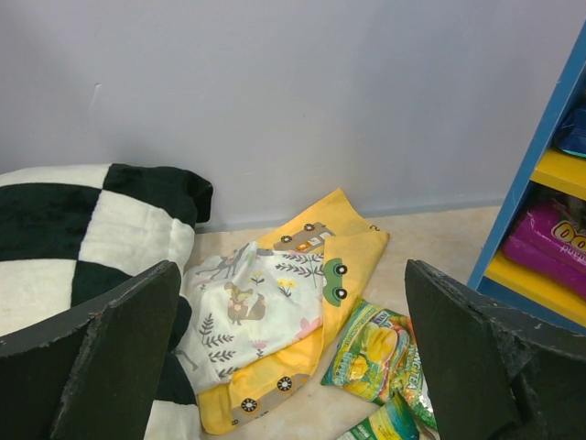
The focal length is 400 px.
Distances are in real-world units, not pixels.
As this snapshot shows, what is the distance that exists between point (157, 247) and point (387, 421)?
332mm

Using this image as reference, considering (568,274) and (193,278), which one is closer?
(568,274)

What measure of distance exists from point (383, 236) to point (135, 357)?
0.586 m

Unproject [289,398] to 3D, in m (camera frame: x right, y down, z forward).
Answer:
(-0.004, 0.214, 0.475)

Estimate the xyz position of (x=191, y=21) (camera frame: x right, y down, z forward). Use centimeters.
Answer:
(-13.1, -25.5, 50.6)

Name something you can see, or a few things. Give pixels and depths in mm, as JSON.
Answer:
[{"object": "checkered pillow", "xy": [35, 230], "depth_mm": 397}, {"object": "patterned cloth", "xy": [263, 313], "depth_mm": 531}, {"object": "green candy bags", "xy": [377, 348], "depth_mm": 491}]

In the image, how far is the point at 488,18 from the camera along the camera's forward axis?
1.839 feet

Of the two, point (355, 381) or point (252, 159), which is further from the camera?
point (252, 159)

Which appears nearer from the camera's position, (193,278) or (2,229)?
(2,229)

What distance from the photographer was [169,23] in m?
0.504

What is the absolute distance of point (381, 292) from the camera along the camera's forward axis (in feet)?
1.945

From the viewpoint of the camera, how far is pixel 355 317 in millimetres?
528

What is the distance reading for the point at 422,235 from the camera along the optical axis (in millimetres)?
689

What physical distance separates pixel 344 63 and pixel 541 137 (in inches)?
12.45

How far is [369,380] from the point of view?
0.469 meters

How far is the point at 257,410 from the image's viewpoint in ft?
1.511

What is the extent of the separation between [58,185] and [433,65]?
545 mm

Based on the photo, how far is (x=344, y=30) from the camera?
1.777 ft
